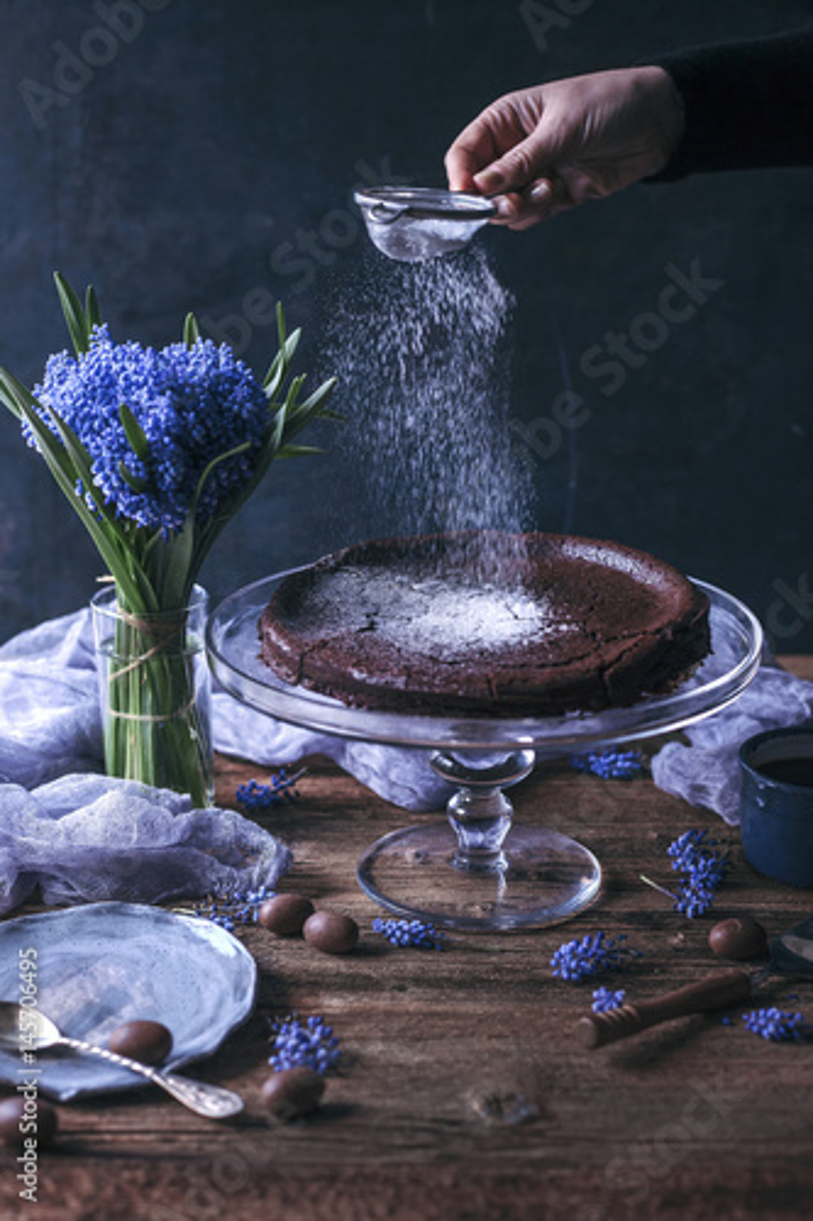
The overall length of the scattered blue floret at pixel 592,956 works out to 44 mm.
The scattered blue floret at pixel 592,956 appears at a camera distance of 1005 mm.
Judging from the image, the glass cake stand at pixel 482,772 is about 276 mm long.
